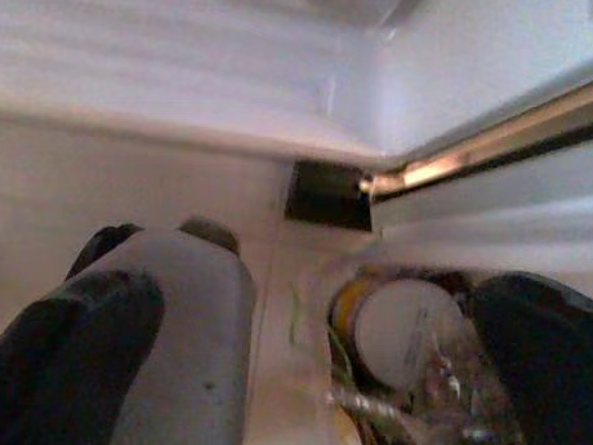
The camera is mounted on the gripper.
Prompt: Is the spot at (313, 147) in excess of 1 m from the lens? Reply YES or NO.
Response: NO

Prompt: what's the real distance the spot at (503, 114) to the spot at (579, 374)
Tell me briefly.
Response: Estimated: 0.249 m.

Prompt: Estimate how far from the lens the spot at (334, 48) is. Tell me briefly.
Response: About 0.448 m.

